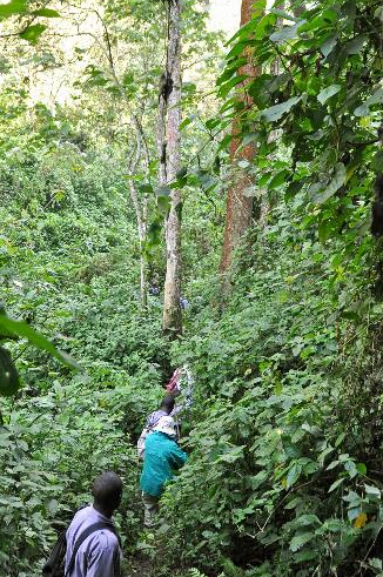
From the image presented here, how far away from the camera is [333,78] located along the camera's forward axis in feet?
8.88

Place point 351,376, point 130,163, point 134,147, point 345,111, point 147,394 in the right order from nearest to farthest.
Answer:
1. point 345,111
2. point 351,376
3. point 147,394
4. point 130,163
5. point 134,147

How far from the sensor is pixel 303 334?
622cm

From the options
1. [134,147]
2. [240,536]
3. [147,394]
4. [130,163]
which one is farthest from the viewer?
[134,147]

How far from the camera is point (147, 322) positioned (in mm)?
12682

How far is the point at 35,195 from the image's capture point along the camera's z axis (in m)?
19.4

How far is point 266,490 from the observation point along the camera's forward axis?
5.01 meters

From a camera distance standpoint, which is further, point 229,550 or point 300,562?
point 229,550

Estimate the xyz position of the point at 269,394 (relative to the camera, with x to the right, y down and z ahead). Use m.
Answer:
(0.70, 0.96, 5.72)

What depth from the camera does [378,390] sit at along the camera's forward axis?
12.2 feet

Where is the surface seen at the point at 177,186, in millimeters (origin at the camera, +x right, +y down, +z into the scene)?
(-61, -457, 2857)

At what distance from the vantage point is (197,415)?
7402 mm

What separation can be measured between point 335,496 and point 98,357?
7.81 metres

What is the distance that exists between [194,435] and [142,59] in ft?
42.5

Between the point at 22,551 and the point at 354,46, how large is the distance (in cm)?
410

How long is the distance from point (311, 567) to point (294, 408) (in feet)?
3.45

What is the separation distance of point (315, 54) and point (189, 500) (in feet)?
13.6

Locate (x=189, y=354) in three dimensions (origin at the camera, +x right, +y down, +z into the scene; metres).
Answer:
(-0.02, 0.81, 7.83)

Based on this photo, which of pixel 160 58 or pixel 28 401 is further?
pixel 160 58

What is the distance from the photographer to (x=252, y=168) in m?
3.36

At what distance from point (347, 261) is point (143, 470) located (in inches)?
137

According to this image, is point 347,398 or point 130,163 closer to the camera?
point 347,398

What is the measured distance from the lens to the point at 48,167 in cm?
2081
